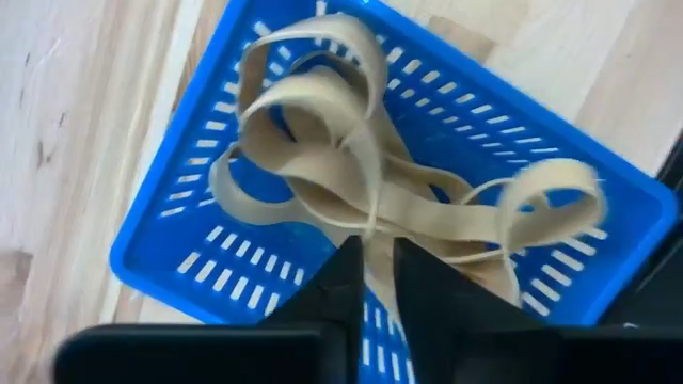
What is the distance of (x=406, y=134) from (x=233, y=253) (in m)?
0.092

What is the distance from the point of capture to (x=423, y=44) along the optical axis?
0.321 feet

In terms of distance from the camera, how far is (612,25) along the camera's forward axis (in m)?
0.154

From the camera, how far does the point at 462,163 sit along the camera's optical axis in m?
0.161

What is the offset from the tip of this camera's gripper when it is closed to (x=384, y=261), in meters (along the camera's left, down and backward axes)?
(-0.006, 0.007, -0.026)

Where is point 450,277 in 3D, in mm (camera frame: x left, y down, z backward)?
(-23, 18, -75)

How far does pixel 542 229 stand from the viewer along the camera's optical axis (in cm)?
12.3

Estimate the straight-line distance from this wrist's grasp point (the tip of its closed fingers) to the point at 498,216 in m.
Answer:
0.050

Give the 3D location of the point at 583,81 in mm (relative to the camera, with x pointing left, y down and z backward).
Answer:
(-111, -52, -158)

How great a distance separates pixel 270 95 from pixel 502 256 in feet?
0.322

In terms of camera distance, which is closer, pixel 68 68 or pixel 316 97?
pixel 316 97

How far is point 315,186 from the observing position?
0.437 feet

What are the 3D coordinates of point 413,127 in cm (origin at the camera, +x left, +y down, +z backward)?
(-3.1, -3.0, -15.6)

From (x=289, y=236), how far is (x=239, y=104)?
0.073 metres

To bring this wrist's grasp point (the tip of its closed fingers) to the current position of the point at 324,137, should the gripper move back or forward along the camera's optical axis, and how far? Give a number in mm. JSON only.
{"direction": "forward", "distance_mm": 19}

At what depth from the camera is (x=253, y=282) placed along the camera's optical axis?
138 mm

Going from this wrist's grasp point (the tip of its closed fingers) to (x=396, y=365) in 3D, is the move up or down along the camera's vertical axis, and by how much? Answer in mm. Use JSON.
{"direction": "down", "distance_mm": 49}

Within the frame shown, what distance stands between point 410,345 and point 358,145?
0.211ft

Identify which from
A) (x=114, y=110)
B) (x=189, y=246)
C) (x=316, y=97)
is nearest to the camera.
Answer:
(x=316, y=97)

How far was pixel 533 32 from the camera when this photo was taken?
0.503 feet

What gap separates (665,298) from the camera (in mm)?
180

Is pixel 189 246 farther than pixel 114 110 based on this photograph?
No

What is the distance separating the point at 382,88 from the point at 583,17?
4.53 inches

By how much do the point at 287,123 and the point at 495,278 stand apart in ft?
0.313

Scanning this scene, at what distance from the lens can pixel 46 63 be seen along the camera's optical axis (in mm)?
150

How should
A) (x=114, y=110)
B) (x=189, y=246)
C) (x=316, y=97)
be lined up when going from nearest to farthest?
(x=316, y=97) < (x=189, y=246) < (x=114, y=110)
